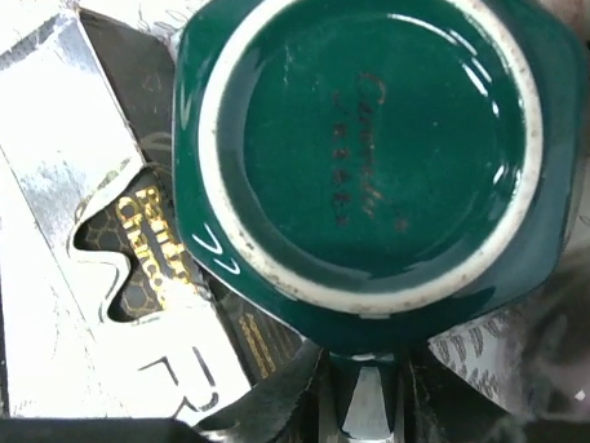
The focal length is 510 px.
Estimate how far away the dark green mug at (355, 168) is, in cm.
7.5
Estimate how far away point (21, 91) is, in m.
0.160
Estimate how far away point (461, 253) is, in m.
0.075
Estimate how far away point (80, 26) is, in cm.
15.4
